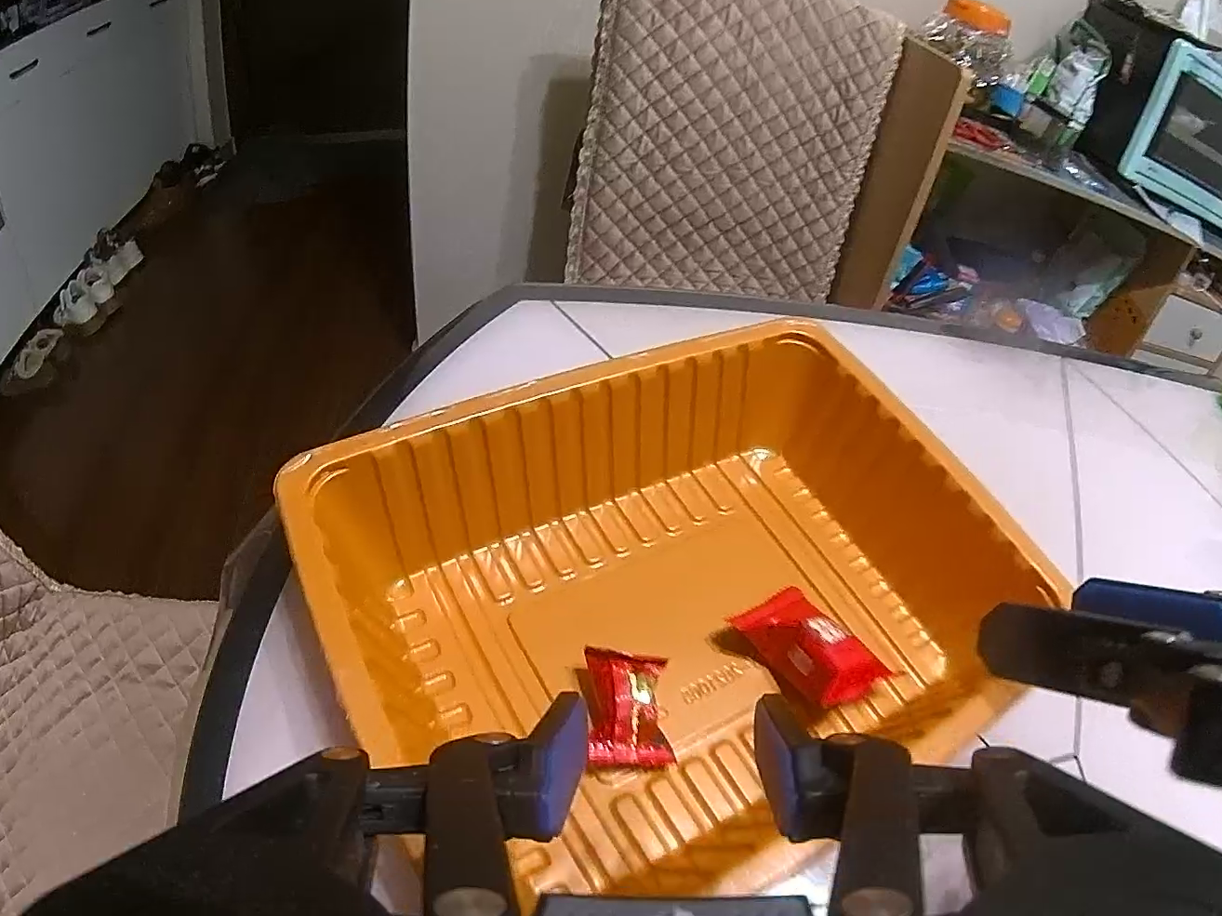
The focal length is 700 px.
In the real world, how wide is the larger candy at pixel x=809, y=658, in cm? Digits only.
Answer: 3.2
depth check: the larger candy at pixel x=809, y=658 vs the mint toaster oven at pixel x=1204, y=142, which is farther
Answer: mint toaster oven
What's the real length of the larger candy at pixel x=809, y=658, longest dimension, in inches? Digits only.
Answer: 2.3
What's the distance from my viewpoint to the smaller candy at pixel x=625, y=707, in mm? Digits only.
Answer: 256
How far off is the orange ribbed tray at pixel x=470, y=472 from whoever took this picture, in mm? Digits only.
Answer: 283
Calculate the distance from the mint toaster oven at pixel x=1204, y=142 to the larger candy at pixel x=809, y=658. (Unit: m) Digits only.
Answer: 1.329
